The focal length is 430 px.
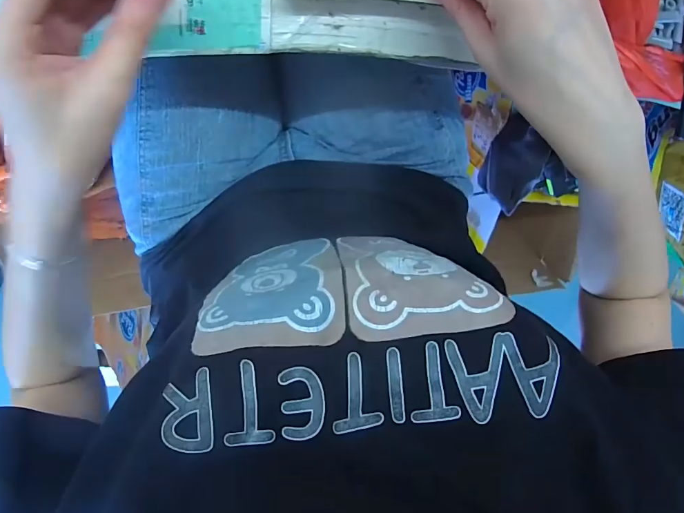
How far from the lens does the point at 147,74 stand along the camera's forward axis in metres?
0.288

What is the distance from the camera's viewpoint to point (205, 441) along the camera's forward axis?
168mm

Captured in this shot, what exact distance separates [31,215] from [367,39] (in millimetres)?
206

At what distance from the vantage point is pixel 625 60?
0.248m

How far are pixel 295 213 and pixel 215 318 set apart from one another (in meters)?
0.140

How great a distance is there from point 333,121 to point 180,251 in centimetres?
17.7

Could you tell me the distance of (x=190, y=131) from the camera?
1.043 feet

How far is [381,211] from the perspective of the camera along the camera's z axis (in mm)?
338

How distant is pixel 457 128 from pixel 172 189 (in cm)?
26.9

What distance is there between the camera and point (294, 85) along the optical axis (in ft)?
1.148

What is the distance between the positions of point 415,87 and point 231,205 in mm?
188

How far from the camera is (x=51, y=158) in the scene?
0.137m

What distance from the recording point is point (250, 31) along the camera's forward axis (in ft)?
0.681

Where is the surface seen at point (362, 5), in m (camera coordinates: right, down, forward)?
(0.017, -0.142, 0.213)

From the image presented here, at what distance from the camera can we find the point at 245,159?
1.172 feet

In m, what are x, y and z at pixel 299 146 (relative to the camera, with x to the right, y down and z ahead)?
(-0.037, -0.097, 0.369)

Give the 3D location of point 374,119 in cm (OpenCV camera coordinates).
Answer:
(3.0, -11.7, 35.2)
